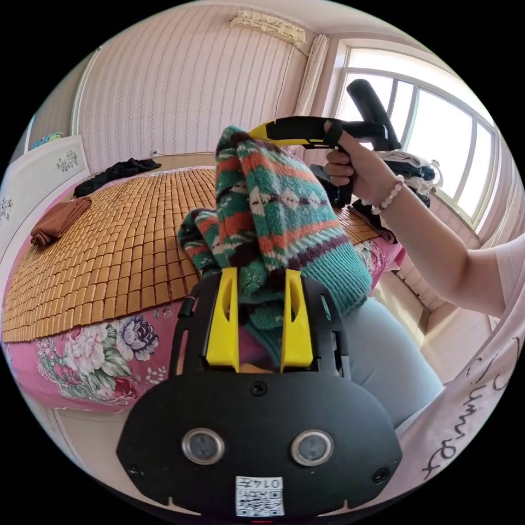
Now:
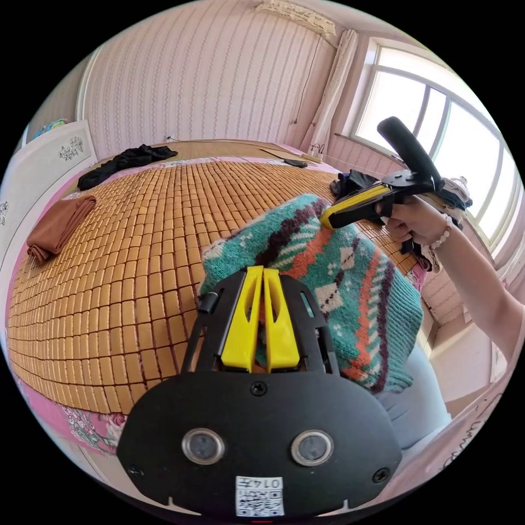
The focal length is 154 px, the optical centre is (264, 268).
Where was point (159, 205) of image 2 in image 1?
[141, 201]
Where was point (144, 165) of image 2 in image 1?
[132, 176]
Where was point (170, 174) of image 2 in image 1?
[153, 180]
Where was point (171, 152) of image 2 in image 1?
[156, 164]
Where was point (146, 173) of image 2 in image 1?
[133, 180]
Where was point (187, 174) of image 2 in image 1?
[166, 180]
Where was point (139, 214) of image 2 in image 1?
[125, 207]
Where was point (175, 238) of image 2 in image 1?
[149, 218]
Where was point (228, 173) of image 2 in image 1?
[200, 177]
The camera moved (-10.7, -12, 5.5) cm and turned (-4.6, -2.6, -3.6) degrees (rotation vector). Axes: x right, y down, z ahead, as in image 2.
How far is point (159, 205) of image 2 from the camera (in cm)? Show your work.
In image 1: (141, 201)
Lens distortion: too large to triangulate
Depth: about 35.0 cm
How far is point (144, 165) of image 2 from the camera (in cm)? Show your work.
In image 1: (132, 176)
Lens distortion: too large to triangulate
Depth: about 56.6 cm
